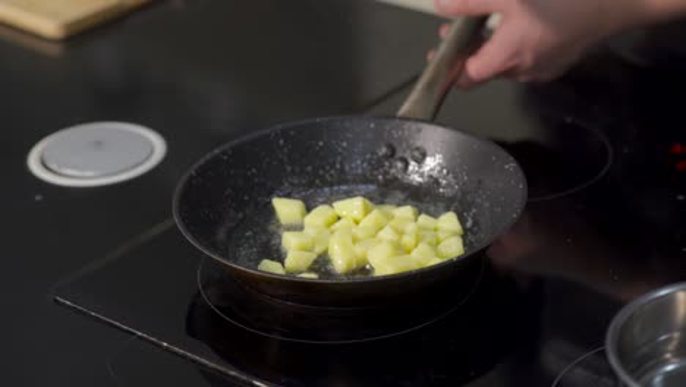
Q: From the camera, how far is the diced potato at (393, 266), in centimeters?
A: 112.4 cm
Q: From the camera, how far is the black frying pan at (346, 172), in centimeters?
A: 128.0 cm
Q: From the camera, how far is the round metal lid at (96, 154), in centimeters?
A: 137.8 cm
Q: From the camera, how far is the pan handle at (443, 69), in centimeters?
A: 130.6 cm
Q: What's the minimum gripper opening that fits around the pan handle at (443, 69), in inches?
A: 1.0 in
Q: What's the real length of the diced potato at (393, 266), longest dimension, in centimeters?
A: 3.0 cm
